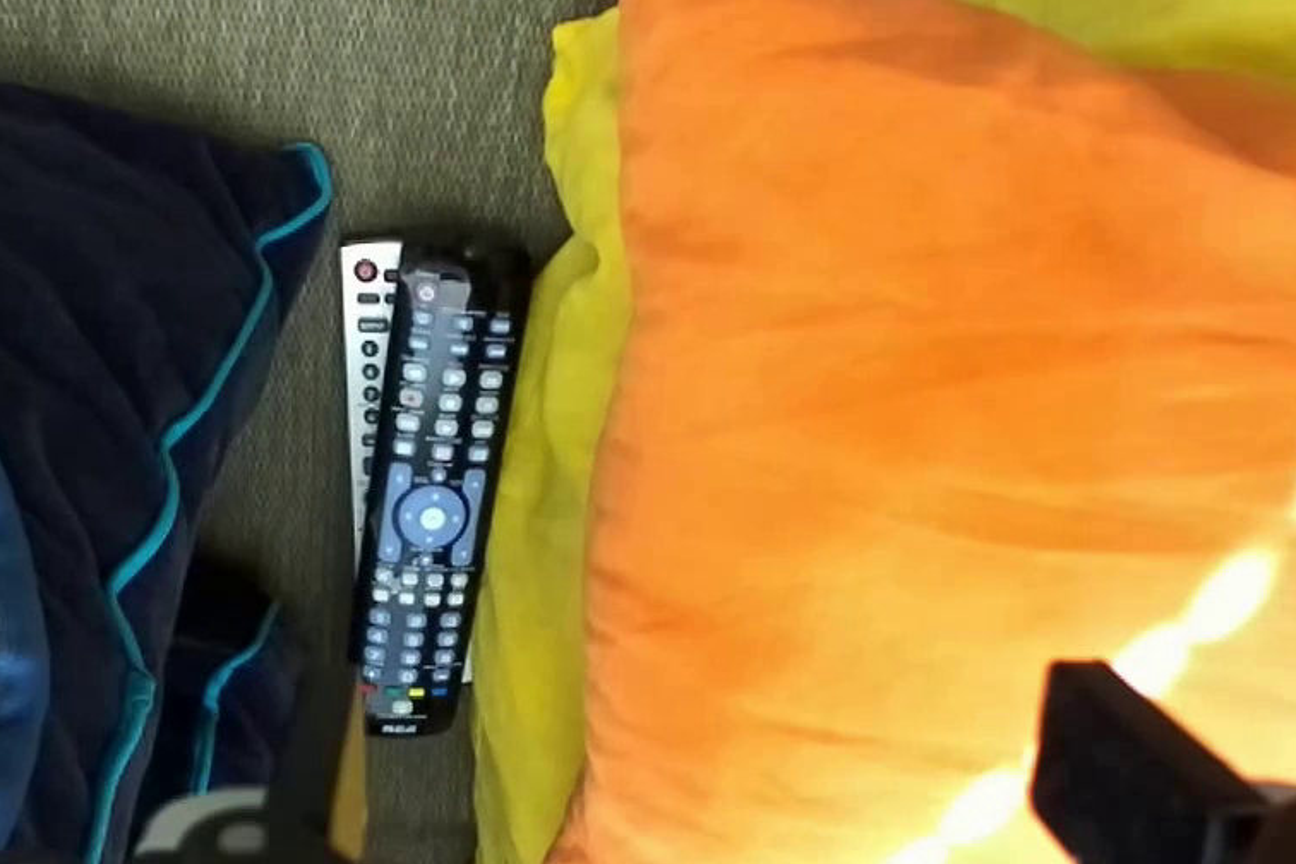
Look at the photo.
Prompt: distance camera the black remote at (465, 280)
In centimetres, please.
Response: 44.1 centimetres

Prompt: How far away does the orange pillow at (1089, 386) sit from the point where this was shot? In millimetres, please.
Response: 279 millimetres

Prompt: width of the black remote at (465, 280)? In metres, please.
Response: 0.047 metres

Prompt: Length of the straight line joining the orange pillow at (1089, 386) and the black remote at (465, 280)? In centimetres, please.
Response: 22.1 centimetres

